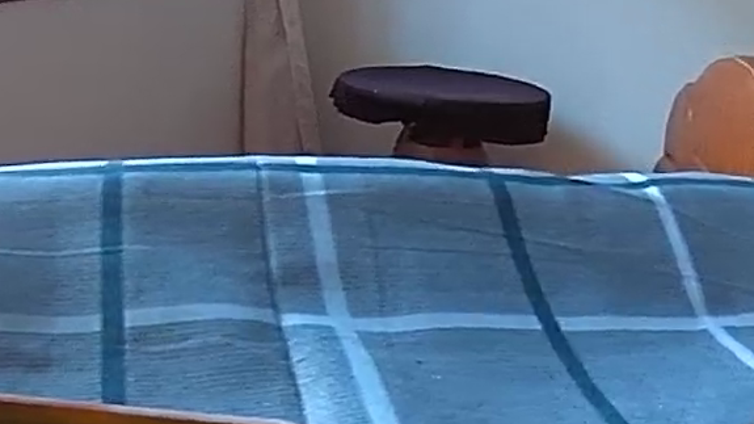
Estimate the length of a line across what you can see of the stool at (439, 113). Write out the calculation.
Real size: about 56.8 cm
Edges: (333, 103), (547, 125)
Size in the image = sqrt((547 - 333)^2 + (125 - 103)^2) = 215 px
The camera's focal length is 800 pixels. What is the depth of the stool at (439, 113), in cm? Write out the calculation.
Depth = focal length * real size / size in the image = 800 * 56.8 / 215 = 211.3 cm
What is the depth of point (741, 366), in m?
0.362
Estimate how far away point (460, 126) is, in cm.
203.7
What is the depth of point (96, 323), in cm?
34.0
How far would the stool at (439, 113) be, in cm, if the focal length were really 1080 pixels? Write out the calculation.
Depth = focal length * real size / size in the image = 1080 * 56.8 / 215 = 285.3 cm
